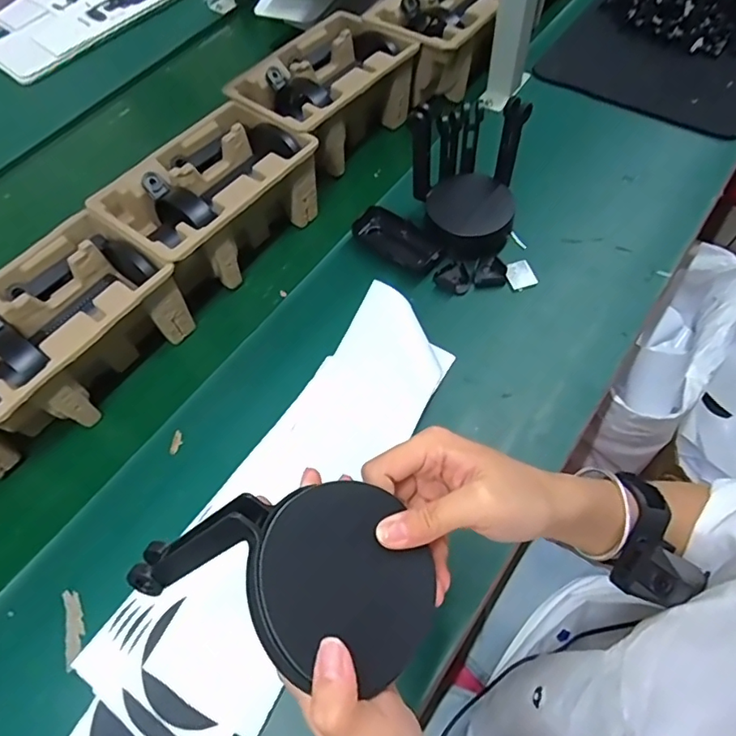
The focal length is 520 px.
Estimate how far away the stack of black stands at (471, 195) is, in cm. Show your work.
Opposite edges: (474, 103), (474, 259)
Real size ≈ 17.1 cm
Size in the image = 259 - 103 = 156 px
Distance = focal length · real size / size in the image = 520 · 17.1 / 156 = 57.0 cm
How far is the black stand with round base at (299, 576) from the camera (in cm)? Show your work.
Opposite edges: (129, 584), (436, 586)
Real size ≈ 15.6 cm
Size in the image = √((436 - 129)² + (586 - 584)²) = 307 px
Distance = focal length · real size / size in the image = 520 · 15.6 / 307 = 26.4 cm
